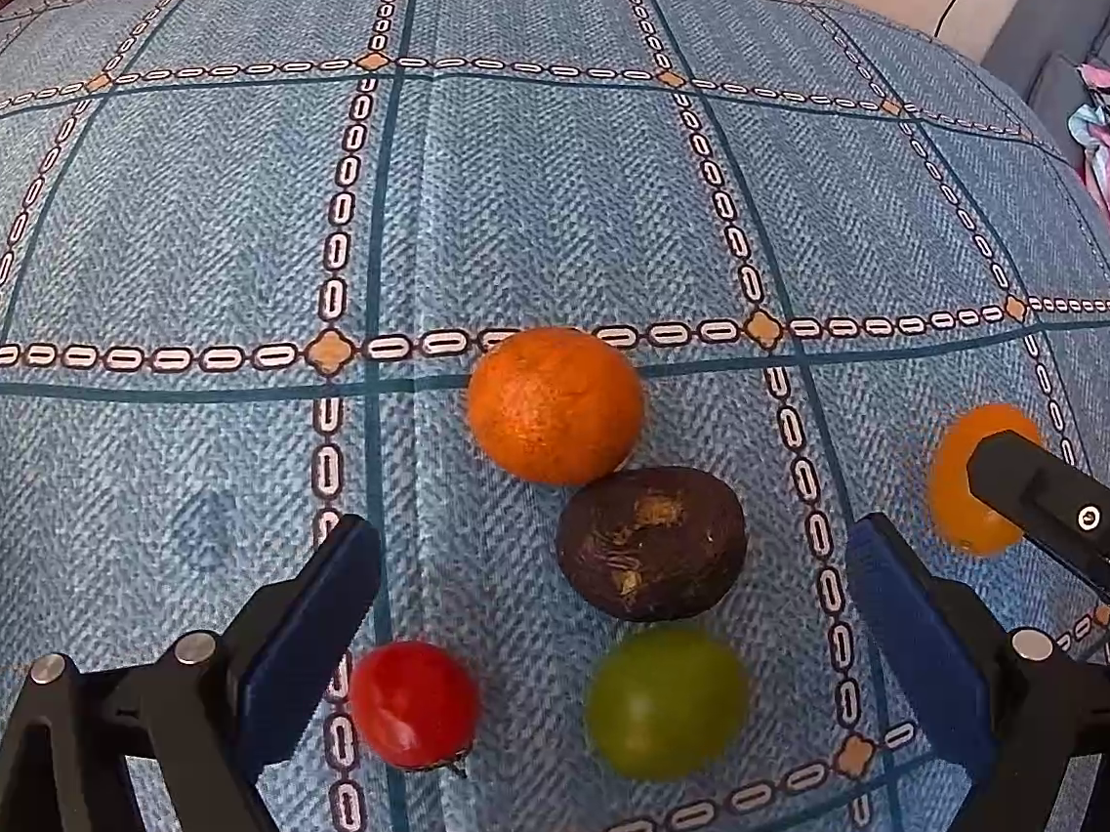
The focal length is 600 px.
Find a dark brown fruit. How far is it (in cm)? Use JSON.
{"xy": [650, 546], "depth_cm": 11.6}
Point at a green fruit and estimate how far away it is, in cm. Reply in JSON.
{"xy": [666, 705], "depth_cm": 9.9}
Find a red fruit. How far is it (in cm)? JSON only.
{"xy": [411, 696], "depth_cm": 9.7}
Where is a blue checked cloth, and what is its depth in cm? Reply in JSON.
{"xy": [184, 255], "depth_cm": 14.8}
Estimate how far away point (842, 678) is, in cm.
13.7
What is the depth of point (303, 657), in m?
0.074
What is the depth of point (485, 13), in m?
0.248
